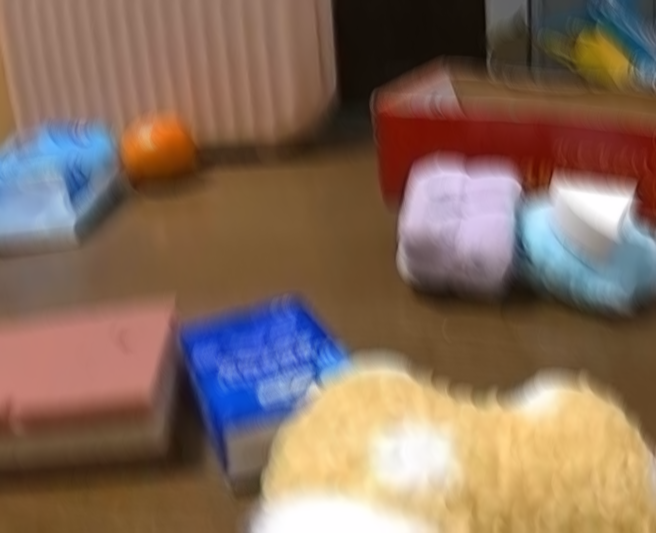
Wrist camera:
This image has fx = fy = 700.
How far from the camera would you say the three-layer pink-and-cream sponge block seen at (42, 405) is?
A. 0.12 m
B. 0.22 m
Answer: B.
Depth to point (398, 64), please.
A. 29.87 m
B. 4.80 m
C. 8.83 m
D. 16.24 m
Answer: B.
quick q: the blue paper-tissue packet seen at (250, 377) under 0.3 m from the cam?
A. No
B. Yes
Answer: B.
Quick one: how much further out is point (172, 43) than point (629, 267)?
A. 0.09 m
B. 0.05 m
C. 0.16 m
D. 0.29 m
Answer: D.
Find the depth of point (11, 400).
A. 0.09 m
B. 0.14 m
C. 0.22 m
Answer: C.
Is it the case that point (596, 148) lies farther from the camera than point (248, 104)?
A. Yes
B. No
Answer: B.
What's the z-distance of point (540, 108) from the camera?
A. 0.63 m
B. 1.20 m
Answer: A.
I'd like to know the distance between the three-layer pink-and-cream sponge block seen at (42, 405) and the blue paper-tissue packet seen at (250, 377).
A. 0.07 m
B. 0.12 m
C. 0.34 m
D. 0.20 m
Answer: A.
